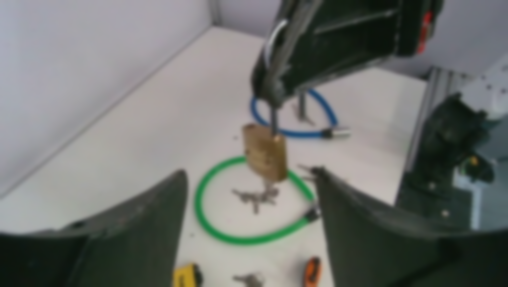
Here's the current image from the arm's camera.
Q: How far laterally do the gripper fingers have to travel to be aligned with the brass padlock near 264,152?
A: 0.6 cm to the right.
